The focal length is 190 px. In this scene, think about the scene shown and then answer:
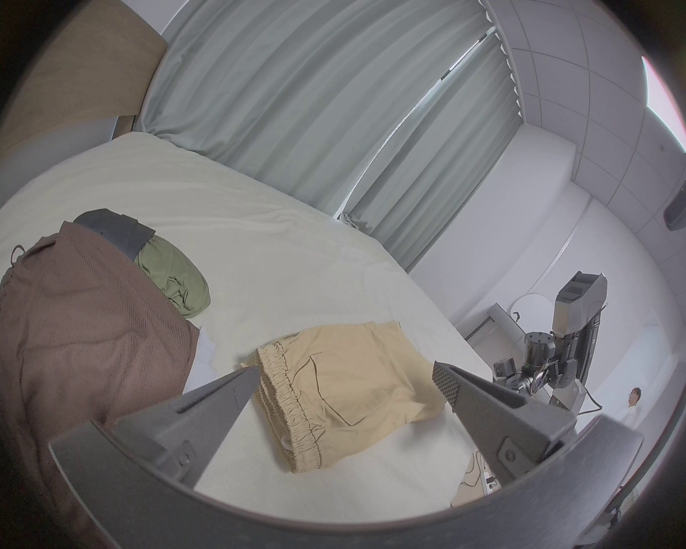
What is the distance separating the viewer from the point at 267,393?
0.599 ft

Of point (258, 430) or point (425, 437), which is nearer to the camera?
point (258, 430)

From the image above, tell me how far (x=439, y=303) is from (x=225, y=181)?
2.32 metres

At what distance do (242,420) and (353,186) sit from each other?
1.43 metres

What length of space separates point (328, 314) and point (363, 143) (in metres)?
1.20

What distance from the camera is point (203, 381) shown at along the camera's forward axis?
15.8 cm

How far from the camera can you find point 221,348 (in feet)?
0.71

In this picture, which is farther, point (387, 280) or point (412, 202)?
point (412, 202)

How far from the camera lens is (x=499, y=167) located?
1.64 meters

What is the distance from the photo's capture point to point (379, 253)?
1344mm

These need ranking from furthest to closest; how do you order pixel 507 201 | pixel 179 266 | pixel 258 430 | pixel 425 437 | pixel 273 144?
pixel 507 201, pixel 273 144, pixel 425 437, pixel 179 266, pixel 258 430

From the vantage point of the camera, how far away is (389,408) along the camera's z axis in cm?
25.7

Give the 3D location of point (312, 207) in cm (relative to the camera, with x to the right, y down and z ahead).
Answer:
(-21.2, -46.8, 124.2)

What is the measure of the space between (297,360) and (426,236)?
2.17 m

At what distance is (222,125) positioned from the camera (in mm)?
681

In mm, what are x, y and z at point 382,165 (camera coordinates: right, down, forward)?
(297, -820, 1254)

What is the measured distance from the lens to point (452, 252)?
2006 millimetres

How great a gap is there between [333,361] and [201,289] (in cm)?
23.4

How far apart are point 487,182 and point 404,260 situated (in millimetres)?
1439

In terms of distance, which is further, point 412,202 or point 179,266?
point 412,202

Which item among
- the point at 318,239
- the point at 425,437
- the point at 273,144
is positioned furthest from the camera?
the point at 273,144

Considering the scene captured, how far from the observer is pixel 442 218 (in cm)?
194.9

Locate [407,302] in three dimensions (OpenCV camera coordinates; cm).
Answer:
(30.5, 13.3, 84.8)
